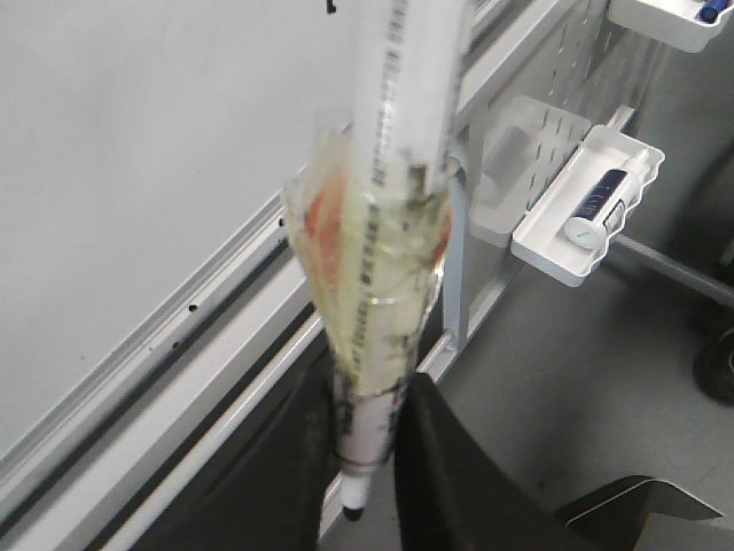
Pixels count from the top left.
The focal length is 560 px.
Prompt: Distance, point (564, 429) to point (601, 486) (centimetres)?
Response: 9.6 centimetres

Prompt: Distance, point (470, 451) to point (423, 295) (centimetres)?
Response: 2.4 centimetres

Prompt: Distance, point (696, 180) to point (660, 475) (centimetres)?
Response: 59.6 centimetres

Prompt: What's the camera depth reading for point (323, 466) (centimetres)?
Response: 8.5 centimetres

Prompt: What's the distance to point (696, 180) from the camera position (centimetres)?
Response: 115.3 centimetres

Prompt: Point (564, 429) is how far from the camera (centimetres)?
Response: 94.1 centimetres

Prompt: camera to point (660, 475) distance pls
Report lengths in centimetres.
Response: 89.1 centimetres

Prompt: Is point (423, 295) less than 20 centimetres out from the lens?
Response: yes

